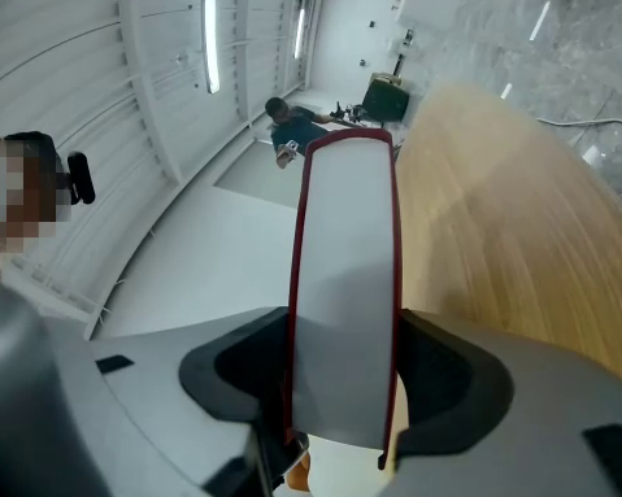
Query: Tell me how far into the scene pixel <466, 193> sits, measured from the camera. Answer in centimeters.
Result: That's 25.8 cm.
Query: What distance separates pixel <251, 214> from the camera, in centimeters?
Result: Somewhere near 246.4 cm.
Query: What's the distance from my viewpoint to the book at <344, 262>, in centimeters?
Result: Depth: 8.7 cm.
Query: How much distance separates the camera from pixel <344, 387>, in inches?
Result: Estimated at 3.1 in.
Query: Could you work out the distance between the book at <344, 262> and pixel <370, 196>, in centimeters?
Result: approx 3.4 cm
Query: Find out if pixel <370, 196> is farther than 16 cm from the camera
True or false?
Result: false
